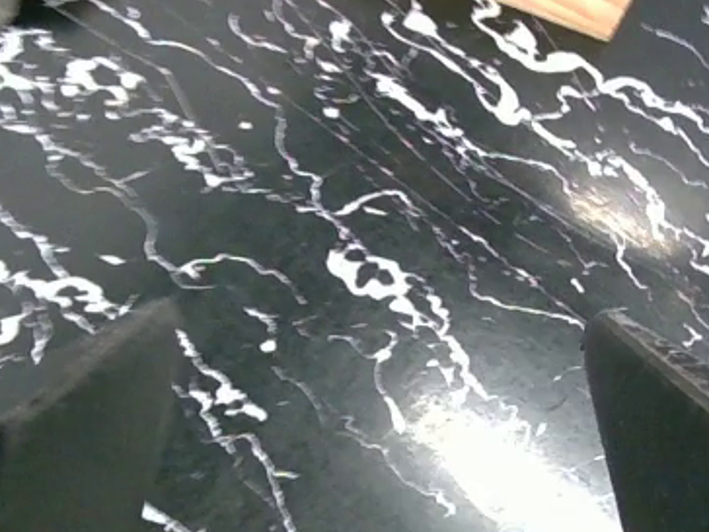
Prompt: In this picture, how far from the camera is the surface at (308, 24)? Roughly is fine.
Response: roughly 447 mm

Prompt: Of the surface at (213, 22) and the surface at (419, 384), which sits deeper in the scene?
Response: the surface at (213, 22)

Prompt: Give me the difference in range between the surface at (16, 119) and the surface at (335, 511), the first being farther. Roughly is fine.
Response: roughly 63 mm

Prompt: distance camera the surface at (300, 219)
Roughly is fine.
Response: roughly 411 mm

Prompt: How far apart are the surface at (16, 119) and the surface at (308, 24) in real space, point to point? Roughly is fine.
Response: roughly 175 mm

